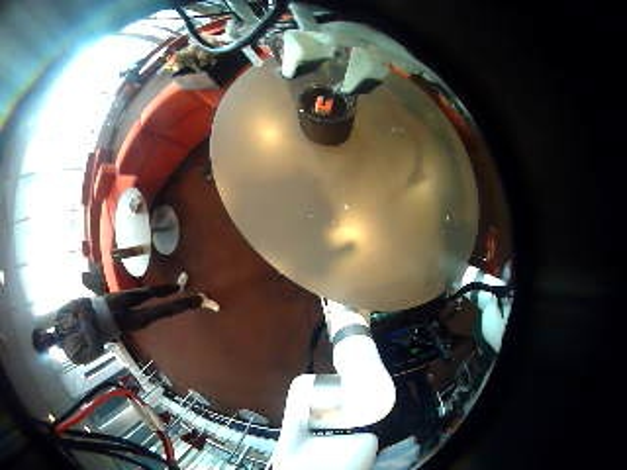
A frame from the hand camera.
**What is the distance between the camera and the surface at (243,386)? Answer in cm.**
155.6 centimetres

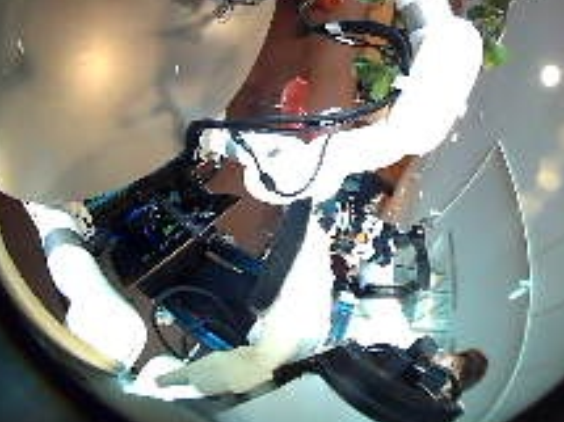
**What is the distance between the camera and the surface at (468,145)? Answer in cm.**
252.4 centimetres

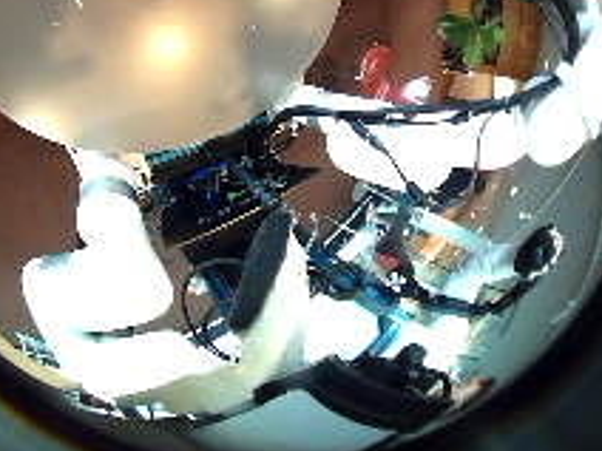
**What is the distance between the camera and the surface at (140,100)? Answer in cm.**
23.3 centimetres

